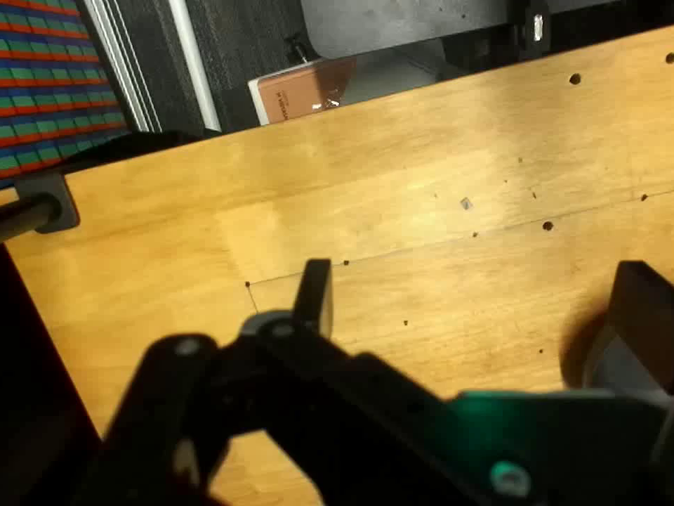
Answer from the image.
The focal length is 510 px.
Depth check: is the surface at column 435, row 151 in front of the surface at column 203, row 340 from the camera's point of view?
no

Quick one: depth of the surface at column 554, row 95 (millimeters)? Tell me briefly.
Around 438mm.

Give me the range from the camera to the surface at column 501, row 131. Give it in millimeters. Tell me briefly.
I'd estimate 451mm.

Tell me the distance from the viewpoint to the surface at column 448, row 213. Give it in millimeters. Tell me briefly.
Roughly 474mm.

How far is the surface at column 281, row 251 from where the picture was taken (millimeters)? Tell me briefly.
I'd say 505mm.

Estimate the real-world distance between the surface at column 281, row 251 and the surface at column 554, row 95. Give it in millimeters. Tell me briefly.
~287mm

